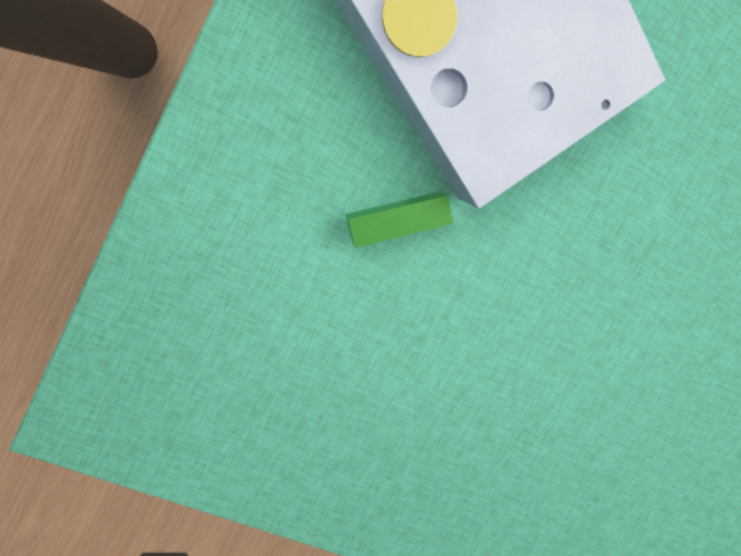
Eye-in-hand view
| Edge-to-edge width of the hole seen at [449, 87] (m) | 0.024 metres |
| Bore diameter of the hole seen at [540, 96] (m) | 0.019 metres |
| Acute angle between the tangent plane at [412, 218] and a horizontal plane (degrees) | 0° |
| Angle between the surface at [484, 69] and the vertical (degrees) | 90° |
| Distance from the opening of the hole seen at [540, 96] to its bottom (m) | 0.007 metres |
